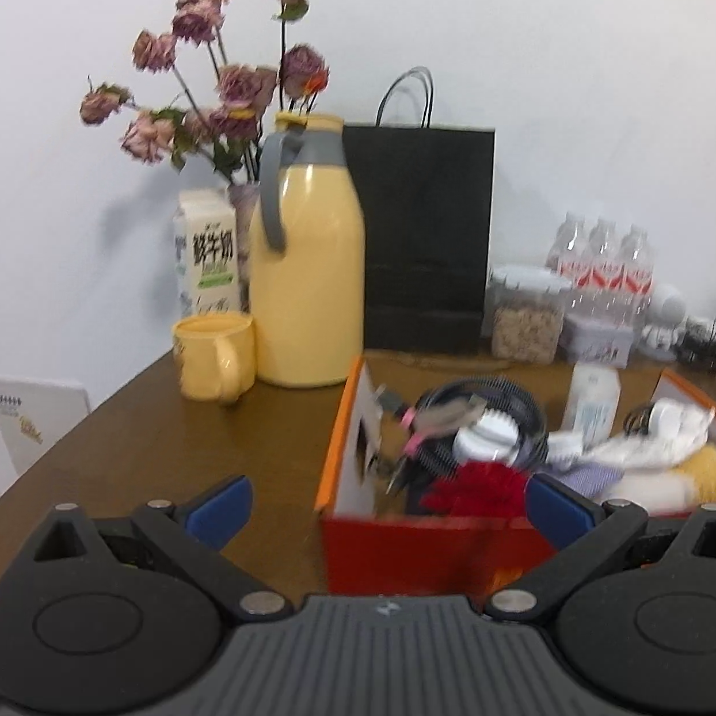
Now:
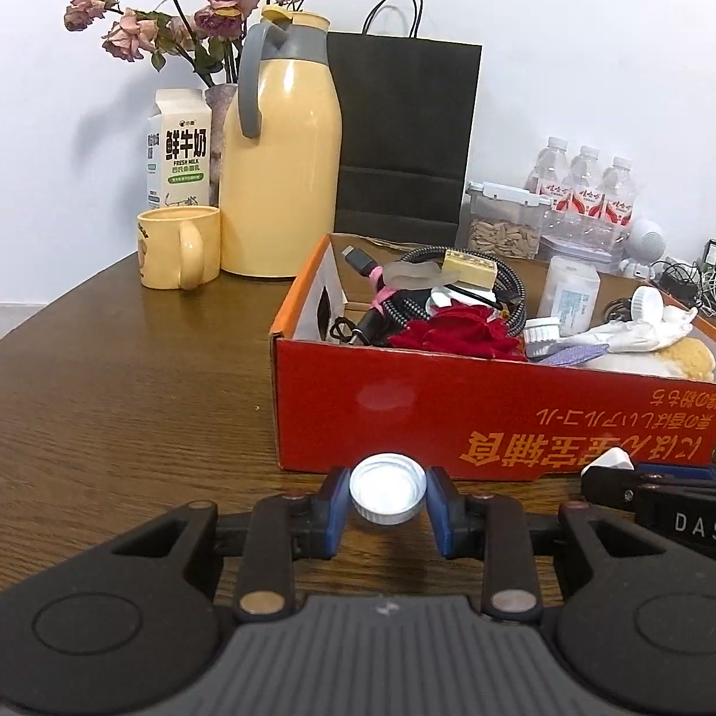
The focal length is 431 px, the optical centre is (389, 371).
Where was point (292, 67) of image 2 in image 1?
[311, 173]
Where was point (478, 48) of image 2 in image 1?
[490, 134]
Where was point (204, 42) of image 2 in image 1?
[221, 138]
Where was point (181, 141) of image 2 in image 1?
[208, 245]
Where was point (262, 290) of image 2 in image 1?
[297, 399]
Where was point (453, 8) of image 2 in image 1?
[464, 88]
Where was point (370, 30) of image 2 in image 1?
[384, 116]
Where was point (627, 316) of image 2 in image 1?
[645, 430]
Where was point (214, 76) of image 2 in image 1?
[235, 175]
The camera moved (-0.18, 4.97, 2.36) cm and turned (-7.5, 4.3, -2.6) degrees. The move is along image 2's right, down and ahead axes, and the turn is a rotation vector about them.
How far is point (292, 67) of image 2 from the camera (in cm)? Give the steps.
Same point in image 1: (311, 173)
Lens distortion: too large to triangulate
Depth by eye ~ 35.6 cm
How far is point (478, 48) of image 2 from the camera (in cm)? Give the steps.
Same point in image 1: (490, 134)
Lens distortion: too large to triangulate
Depth by eye ~ 43.4 cm
